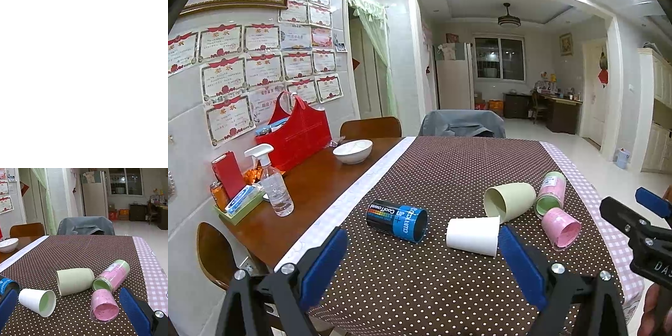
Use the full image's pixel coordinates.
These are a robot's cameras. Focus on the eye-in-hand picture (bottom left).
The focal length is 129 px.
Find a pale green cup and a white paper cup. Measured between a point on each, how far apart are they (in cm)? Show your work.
Pale green cup: at (75, 281), depth: about 35.2 cm
White paper cup: at (37, 301), depth: about 28.2 cm
Difference across the image: about 9.9 cm
Depth difference = 35.2 - 28.2 = 7.0 cm
Total distance = sqrt(difference across the image^2 + depth difference^2) = sqrt(9.9^2 + 7.0^2) = 12.1 cm
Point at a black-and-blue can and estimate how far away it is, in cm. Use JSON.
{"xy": [4, 285], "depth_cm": 35.6}
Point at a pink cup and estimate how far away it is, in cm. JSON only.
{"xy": [104, 306], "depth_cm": 26.7}
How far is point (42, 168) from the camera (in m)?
2.049
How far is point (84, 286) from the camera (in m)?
0.361
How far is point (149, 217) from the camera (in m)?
3.691
